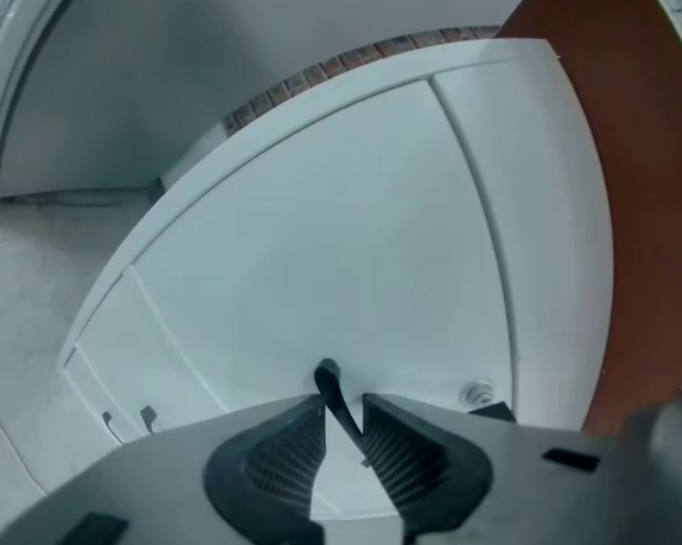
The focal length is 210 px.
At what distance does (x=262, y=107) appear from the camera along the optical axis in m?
0.523

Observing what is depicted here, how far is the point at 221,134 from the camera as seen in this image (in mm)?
532

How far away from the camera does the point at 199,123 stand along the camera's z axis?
42.8cm

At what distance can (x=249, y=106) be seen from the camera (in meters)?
0.522

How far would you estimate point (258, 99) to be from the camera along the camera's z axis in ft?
1.692

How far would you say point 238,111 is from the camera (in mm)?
526

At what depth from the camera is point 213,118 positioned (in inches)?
17.48

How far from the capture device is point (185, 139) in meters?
0.455
